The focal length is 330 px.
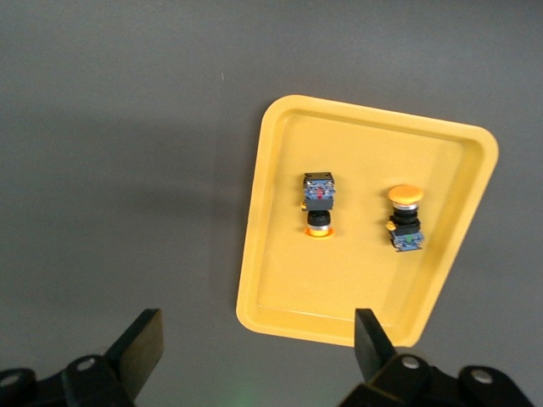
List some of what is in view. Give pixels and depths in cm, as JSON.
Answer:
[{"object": "yellow tray", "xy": [280, 287], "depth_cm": 47.4}]

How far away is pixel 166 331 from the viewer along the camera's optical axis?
1.703 ft

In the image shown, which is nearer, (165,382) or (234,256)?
(234,256)

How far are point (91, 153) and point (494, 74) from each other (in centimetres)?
47.9

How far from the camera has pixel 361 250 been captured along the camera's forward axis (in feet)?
1.46

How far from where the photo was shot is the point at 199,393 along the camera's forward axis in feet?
1.87

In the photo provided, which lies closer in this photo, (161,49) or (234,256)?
(161,49)

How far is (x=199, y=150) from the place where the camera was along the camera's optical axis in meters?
0.40

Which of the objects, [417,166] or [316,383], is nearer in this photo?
[417,166]

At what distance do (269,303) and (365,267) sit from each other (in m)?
0.15

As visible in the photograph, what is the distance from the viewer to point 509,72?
35.2cm

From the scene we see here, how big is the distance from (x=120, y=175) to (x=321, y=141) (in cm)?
25.9

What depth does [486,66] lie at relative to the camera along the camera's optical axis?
1.150 ft

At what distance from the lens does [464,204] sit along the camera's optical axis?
38.4 cm

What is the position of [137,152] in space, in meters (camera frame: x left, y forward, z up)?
(0.171, 0.408, 0.066)

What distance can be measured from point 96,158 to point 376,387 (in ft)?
1.40

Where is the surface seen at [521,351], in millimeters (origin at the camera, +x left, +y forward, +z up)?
(-380, 500, -225)

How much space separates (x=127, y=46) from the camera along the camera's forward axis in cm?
36.2
